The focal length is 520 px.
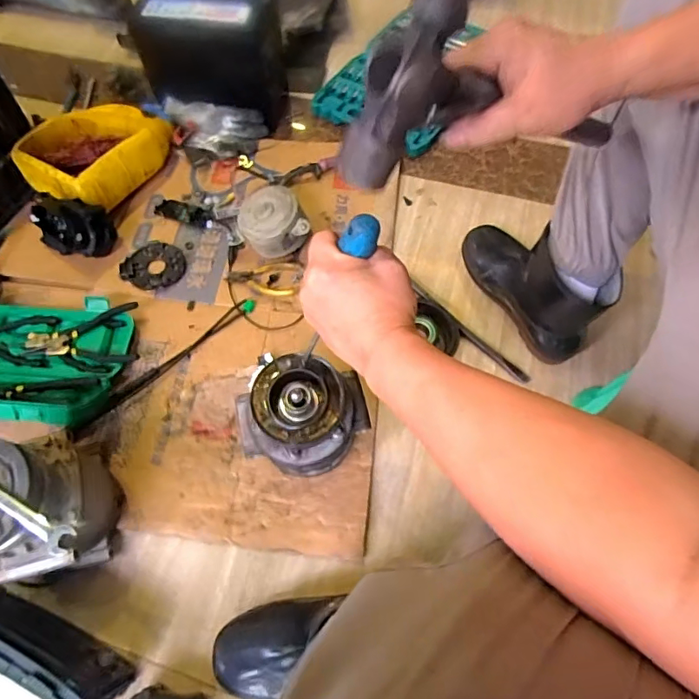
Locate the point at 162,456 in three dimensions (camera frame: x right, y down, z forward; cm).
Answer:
(-25.1, 14.2, 69.4)

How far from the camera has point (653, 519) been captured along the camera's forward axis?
0.757ft

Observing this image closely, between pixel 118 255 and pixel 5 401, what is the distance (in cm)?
30.3

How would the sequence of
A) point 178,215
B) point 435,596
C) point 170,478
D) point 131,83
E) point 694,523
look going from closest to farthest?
point 694,523
point 435,596
point 170,478
point 178,215
point 131,83

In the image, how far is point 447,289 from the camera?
0.821 meters

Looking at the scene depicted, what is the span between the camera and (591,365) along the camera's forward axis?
754mm

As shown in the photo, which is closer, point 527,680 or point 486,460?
point 527,680

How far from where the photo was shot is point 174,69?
0.921 metres

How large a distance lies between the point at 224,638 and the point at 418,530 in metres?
0.254

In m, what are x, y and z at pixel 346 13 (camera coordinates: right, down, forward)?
(-0.009, -0.788, 1.165)

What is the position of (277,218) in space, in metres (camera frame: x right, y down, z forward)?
(-0.111, -0.202, 0.778)

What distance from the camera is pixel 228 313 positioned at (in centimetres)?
77.7

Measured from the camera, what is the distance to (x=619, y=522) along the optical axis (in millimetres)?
237

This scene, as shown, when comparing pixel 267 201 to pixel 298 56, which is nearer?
pixel 267 201

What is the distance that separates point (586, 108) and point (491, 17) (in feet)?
3.709

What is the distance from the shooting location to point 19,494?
0.479 m

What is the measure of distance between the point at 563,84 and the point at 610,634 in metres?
0.311

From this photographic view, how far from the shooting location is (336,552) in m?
0.638

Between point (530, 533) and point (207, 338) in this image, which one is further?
point (207, 338)

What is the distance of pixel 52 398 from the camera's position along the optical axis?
65.5 centimetres

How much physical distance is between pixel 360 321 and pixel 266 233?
44.9 cm

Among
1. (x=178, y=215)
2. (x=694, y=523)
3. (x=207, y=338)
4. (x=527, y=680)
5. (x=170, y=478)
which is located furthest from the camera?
(x=178, y=215)

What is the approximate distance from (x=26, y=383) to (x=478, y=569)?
2.146 ft
